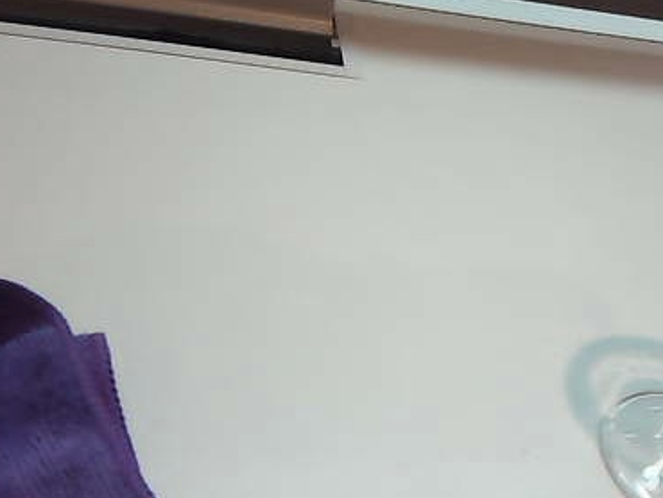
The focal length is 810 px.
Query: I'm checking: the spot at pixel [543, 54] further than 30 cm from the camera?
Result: Yes.
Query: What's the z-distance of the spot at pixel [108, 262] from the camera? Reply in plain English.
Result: The camera is 33.7 cm from the spot at pixel [108, 262].
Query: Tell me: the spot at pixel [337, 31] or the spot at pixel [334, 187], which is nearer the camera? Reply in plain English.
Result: Going with the spot at pixel [334, 187].
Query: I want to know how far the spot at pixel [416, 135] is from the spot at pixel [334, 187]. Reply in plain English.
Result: I get 8.6 cm.
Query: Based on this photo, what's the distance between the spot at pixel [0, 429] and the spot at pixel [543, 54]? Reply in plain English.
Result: Around 49.7 cm, point to point.
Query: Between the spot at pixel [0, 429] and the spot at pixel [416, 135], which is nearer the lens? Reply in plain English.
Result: The nearer one is the spot at pixel [0, 429].
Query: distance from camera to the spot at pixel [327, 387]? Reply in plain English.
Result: 29.0 cm from the camera.
